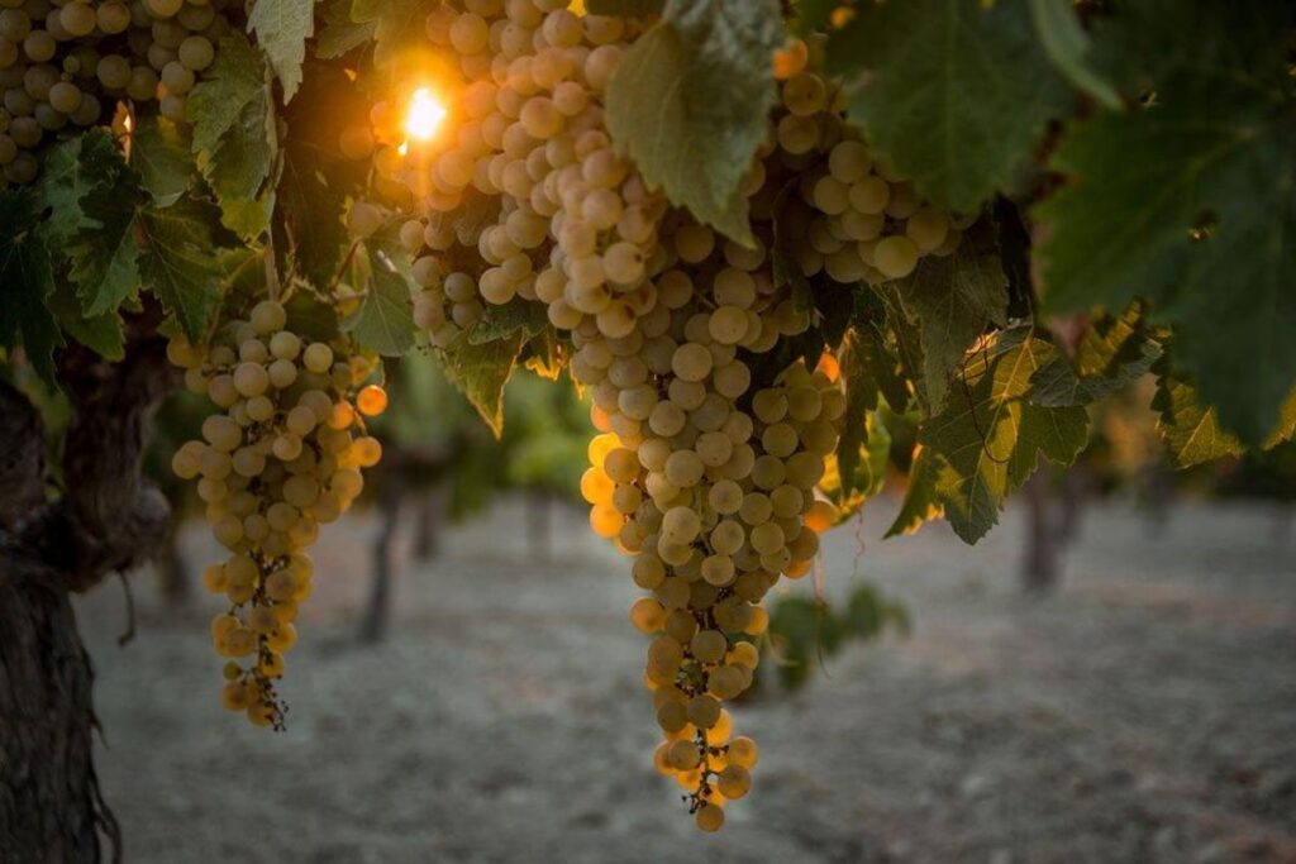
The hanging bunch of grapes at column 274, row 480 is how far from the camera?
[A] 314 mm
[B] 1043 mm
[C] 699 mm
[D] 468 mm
[C] 699 mm
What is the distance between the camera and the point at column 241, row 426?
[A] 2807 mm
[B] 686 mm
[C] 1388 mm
[B] 686 mm
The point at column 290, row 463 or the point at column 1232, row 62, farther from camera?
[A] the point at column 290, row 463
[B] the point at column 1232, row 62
[A] the point at column 290, row 463
